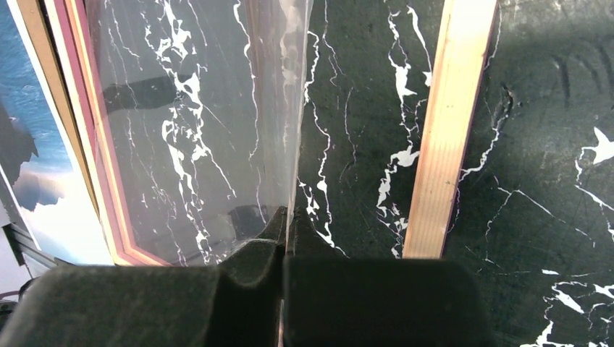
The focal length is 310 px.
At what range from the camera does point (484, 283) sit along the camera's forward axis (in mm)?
166

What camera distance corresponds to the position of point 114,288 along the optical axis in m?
0.03

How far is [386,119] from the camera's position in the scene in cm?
16.5

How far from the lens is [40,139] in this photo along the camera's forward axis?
0.40m

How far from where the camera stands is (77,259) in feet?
1.55

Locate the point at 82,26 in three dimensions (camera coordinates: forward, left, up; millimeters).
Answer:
(275, 199, 133)

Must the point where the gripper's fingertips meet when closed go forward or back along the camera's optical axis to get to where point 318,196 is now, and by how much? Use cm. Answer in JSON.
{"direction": "forward", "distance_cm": 5.6}

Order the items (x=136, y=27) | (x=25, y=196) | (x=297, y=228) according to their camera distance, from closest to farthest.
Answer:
(x=297, y=228) < (x=136, y=27) < (x=25, y=196)

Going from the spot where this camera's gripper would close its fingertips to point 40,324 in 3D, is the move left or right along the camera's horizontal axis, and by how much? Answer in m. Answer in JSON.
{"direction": "left", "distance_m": 0.017}

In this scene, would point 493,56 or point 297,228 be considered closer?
point 297,228

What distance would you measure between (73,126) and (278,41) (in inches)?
11.32

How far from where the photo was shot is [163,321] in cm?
3.0

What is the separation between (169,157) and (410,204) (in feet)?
0.68

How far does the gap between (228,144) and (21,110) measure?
35.4 centimetres

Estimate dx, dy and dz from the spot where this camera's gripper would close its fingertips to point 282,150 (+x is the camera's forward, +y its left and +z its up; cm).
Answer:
(5.8, 0.9, 3.5)

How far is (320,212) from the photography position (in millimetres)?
208

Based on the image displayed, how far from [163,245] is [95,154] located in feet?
0.37

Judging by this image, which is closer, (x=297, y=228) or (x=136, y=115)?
(x=297, y=228)

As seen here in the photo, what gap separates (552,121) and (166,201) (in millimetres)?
295

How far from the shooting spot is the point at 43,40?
313 millimetres

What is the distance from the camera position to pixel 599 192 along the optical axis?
12.9cm

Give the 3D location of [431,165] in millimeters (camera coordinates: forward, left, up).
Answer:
(158, -62, 6)

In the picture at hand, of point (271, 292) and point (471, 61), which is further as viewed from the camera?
point (471, 61)

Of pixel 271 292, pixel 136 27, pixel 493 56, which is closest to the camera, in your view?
pixel 271 292

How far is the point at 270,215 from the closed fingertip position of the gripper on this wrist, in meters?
0.09

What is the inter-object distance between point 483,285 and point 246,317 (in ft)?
0.52

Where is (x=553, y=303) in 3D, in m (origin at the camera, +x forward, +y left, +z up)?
(0.152, -0.120, -0.062)
